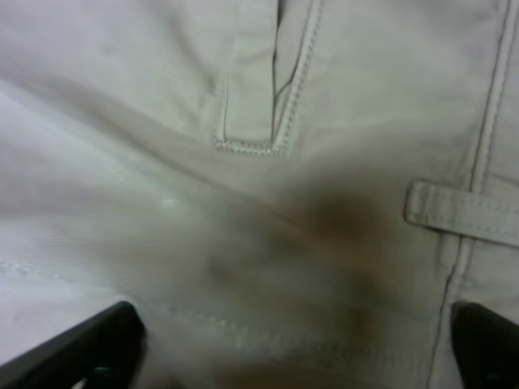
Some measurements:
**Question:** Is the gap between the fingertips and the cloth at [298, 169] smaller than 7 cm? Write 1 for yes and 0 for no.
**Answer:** 1

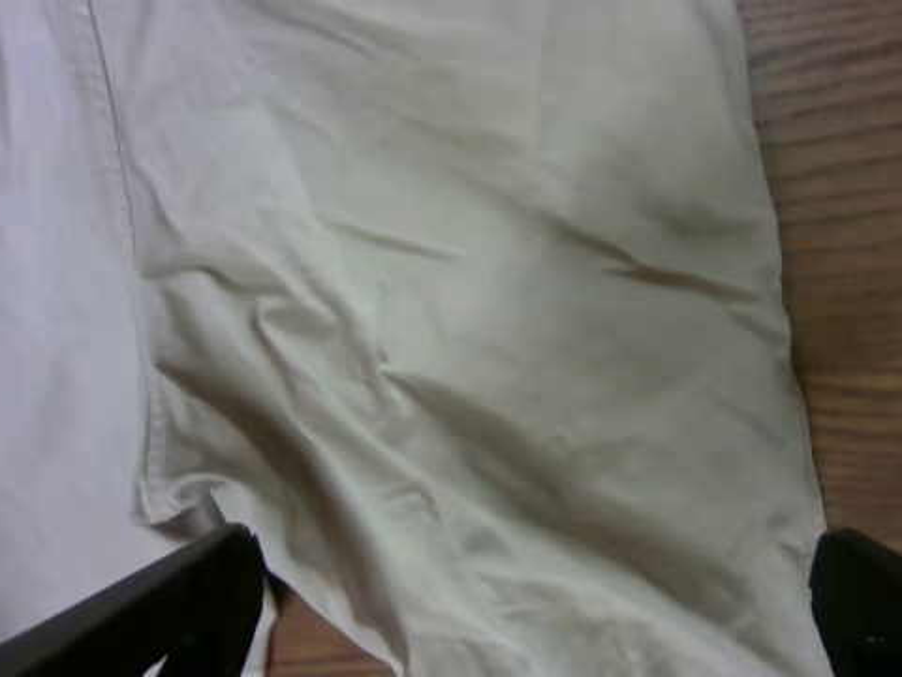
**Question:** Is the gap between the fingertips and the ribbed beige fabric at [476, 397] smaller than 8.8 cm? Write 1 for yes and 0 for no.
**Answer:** 0

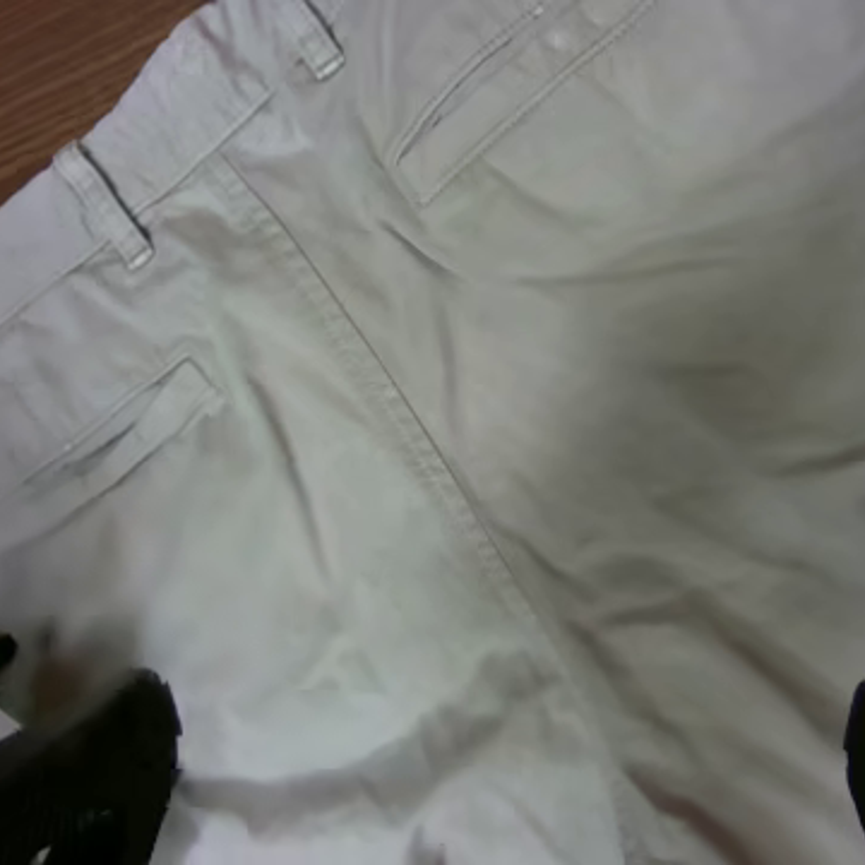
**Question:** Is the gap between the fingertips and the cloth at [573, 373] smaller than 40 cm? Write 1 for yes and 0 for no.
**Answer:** 1

